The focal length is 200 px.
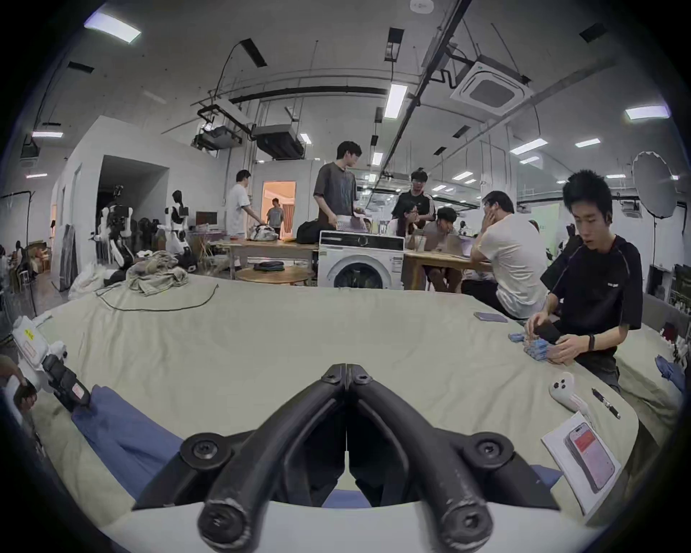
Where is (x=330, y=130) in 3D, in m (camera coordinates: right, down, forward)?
(-0.533, -5.417, 6.299)

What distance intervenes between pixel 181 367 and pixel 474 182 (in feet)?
27.841

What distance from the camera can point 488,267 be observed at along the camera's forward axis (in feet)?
4.170

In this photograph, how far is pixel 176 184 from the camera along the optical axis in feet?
11.424

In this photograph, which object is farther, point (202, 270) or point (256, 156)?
point (256, 156)

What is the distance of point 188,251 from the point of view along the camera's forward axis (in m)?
3.036

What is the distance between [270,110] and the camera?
4816 mm

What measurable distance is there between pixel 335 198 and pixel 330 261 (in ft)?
2.477

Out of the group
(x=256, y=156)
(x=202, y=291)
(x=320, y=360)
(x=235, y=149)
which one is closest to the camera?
(x=320, y=360)

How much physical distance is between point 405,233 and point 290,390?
1.931m

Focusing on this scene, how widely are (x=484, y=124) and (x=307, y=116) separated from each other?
6.029 metres

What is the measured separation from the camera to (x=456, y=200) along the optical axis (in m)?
6.912

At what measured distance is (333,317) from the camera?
0.660 m

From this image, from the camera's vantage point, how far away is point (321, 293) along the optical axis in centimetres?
90.8

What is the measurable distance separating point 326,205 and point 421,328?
4.818 feet

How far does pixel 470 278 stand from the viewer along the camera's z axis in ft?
4.498

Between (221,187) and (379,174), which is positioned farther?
(379,174)

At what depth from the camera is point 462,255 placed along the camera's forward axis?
1567mm

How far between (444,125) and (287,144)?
5464mm

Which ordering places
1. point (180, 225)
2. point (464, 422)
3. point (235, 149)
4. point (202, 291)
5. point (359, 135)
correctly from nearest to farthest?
point (464, 422)
point (202, 291)
point (180, 225)
point (235, 149)
point (359, 135)

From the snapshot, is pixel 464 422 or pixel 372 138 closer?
pixel 464 422

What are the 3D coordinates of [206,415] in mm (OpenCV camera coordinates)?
(-217, 216, 221)

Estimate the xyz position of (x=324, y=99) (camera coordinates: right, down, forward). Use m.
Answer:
(-0.650, -5.425, 4.682)
